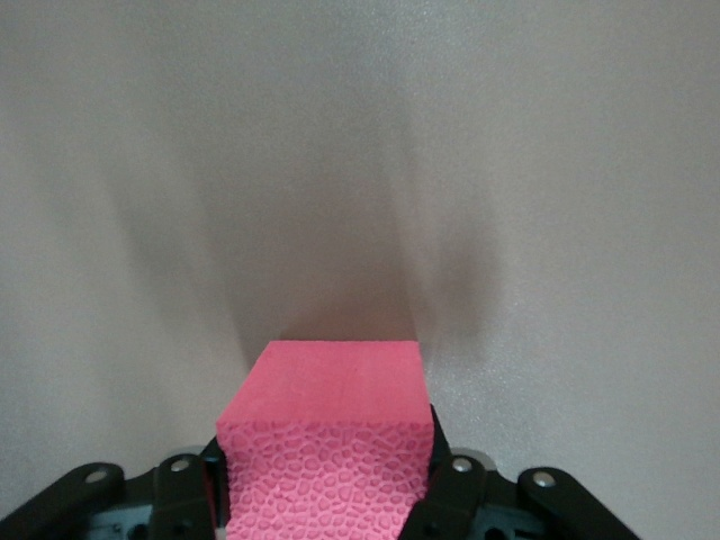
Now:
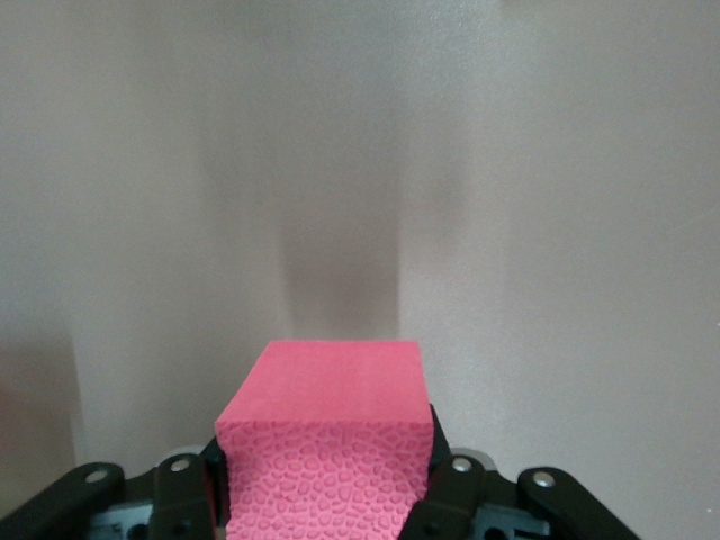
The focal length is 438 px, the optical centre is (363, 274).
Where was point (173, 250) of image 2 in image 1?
[1, 303]
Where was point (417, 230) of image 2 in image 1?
[323, 216]
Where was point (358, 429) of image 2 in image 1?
moved
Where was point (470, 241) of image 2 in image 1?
[403, 219]
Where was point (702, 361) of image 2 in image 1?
out of view
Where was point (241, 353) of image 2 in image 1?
[124, 427]
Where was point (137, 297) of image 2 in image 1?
out of view
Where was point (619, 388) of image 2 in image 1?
[663, 398]
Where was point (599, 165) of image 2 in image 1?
[578, 68]
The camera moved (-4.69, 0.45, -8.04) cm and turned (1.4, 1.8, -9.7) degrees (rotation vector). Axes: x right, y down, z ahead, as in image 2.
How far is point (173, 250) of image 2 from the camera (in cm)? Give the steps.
Match in image 1: (1, 303)
Lens distortion: small
With the camera's turn undone = (1, 303) rotated by (-1.4, -1.8, 9.7) degrees = (-23, 250)
Parallax in x = -23 - 173 = -196 px
Pixels from centre = -23 - 363 = -386 px
Depth = (focal length · move right - pixels from centre · move ahead) / parallax = (438 · (-4.69) - (-386) · (-8.04)) / (-196) = (-2054.22 - 3103.44) / (-196) = -5157.66 / (-196) = 26.3 cm
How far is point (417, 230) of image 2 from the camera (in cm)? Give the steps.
Match in image 1: (323, 216)
Lens distortion: small
With the camera's turn undone = (323, 216) rotated by (-1.4, -1.8, 9.7) degrees = (319, 220)
Parallax in x = 319 - 417 = -98 px
Pixels from centre = 319 - 363 = -44 px
Depth = (focal length · move right - pixels from centre · move ahead) / parallax = (438 · (-4.69) - (-44) · (-8.04)) / (-98) = (-2054.22 - 353.76) / (-98) = -2407.98 / (-98) = 24.6 cm
